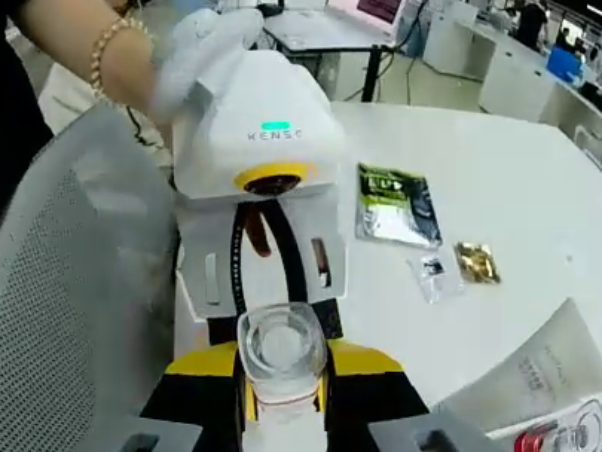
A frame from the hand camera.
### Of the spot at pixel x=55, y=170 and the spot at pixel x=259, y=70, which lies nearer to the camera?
spot at pixel x=259, y=70

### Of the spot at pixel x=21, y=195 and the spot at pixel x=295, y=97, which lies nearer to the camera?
spot at pixel x=295, y=97

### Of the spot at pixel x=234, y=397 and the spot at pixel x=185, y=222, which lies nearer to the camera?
spot at pixel x=234, y=397

